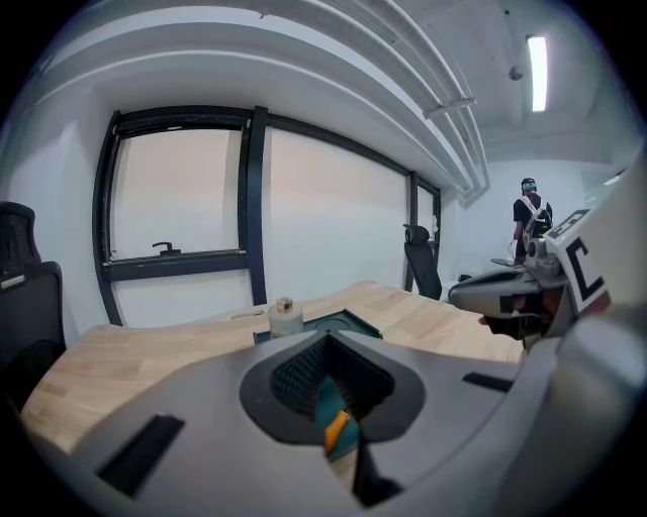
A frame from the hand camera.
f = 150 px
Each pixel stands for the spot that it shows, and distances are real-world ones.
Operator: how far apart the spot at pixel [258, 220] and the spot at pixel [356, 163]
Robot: 36.4 inches.
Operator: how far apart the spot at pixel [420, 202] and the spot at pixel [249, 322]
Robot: 86.6 inches.
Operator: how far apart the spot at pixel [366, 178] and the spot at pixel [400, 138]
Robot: 16.8 inches.
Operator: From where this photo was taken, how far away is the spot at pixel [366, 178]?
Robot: 47.0 inches.
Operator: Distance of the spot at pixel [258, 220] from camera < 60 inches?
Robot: Yes.
